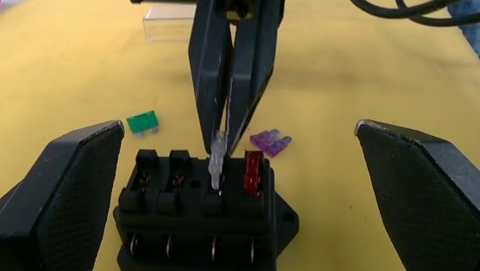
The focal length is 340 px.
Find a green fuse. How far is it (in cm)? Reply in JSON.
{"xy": [143, 124], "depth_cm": 21.6}
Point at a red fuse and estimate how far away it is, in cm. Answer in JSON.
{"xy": [253, 172], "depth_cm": 13.2}
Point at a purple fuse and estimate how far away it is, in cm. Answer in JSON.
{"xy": [270, 143], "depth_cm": 18.9}
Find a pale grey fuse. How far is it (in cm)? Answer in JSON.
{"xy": [216, 154], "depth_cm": 12.9}
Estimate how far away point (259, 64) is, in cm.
12.9
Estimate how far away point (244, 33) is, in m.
0.133
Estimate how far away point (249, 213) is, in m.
0.125
